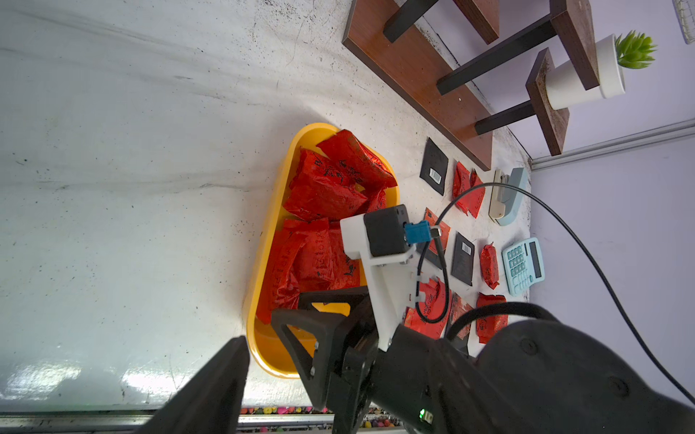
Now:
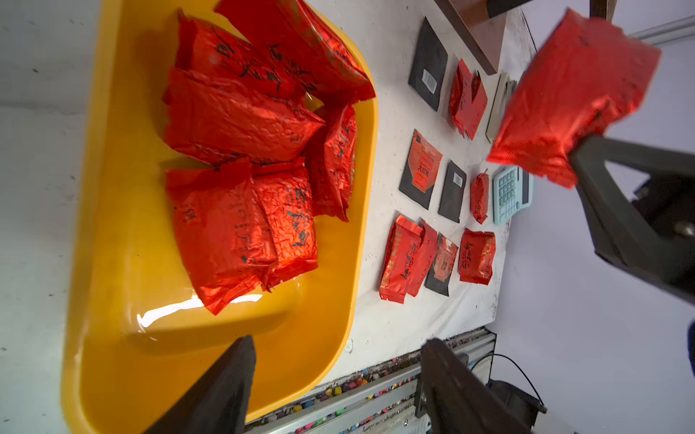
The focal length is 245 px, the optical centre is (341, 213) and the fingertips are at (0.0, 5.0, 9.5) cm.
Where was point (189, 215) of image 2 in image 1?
[293, 244]
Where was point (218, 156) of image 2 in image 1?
[310, 215]
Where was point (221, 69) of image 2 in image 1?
[316, 171]
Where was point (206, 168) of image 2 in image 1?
[303, 221]
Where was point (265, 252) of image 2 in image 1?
[330, 272]
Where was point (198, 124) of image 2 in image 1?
[304, 198]
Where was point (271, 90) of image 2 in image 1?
[339, 181]
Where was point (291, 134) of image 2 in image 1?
[350, 204]
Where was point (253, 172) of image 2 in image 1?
[325, 225]
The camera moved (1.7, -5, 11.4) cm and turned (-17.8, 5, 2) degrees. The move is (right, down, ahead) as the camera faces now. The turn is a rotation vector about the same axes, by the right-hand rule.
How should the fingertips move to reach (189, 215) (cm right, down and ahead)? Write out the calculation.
In image 1: (293, 244)
Lens distortion: small
With the camera's turn undone = (293, 244) rotated by (17.8, -5, -2) degrees = (269, 169)
Disparity in x = 269 - 189 = 80 px
Pixels from centre = 269 - 341 = -72 px
Depth = (focal length × move right - pixels from centre × move ahead) / disparity = (245 × 1.7 - (-72) × 11.4) / 80 = (416.5 - (-820.8)) / 80 = 1237.3 / 80 = 15.5 cm
Right of the camera = (x - centre x) × depth / focal length = (189 - 341) × 15.5 / 245 = -9.6 cm
Down from the camera = (y - centre y) × depth / focal length = (215 - 213) × 15.5 / 245 = 0.1 cm
From the fingertips = (right, down, depth) - fingertips = (-9.6, 0.1, 15.5) - (0.0, 5.0, 9.5) = (-9.6, -4.9, 6.0) cm
Between the fingers? no
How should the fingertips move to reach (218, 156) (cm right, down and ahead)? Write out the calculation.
In image 1: (310, 215)
Lens distortion: small
With the camera's turn undone = (310, 215) rotated by (17.8, -5, -2) degrees = (285, 137)
Disparity in x = 285 - 218 = 67 px
Pixels from centre = 285 - 341 = -56 px
Depth = (focal length × move right - pixels from centre × move ahead) / disparity = (245 × 1.7 - (-56) × 11.4) / 67 = (416.5 - (-638.4)) / 67 = 1054.9 / 67 = 15.7 cm
Right of the camera ≈ -7.9 cm
Down from the camera ≈ -3.5 cm
From the fingertips = (right, down, depth) - fingertips = (-7.9, -3.5, 15.7) - (0.0, 5.0, 9.5) = (-7.9, -8.5, 6.2) cm
Between the fingers? no
